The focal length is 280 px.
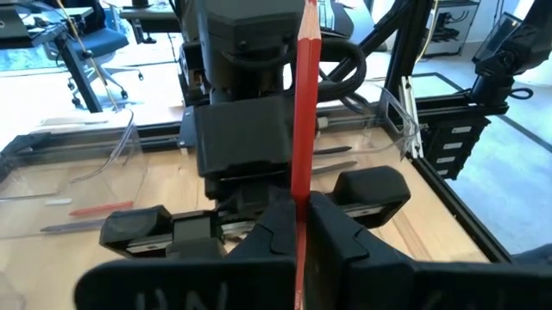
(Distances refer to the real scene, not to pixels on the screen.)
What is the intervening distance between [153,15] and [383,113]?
0.723 m

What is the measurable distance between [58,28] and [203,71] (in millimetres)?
1978

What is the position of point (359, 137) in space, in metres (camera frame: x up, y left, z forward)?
(0.042, -0.162, 0.562)

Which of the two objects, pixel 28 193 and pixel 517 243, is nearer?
pixel 28 193

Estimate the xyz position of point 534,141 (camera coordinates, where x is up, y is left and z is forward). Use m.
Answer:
(0.114, -1.791, 1.934)

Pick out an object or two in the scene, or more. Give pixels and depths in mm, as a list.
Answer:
- red pencil (306,103): 87 mm

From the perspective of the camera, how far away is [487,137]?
1.979 m

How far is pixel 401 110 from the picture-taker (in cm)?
51.7

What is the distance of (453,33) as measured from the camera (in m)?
2.965

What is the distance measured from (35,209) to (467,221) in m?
0.648

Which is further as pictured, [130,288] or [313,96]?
[313,96]

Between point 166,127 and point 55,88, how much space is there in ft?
9.985

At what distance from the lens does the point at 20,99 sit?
102.68 inches

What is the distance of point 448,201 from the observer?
1.398 ft

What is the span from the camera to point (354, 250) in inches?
2.44

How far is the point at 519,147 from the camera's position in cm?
188.4

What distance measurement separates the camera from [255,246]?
6.4cm

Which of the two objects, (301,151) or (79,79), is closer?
(301,151)
